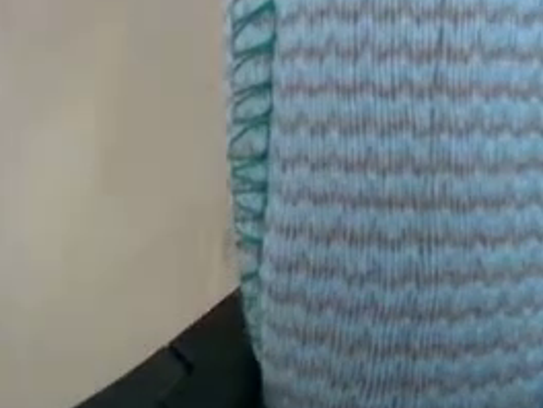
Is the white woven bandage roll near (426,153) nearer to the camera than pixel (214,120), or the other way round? The white woven bandage roll near (426,153), I think.
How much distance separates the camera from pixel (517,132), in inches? Roughly 2.4 in.
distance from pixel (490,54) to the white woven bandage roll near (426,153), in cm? ~1.1 cm
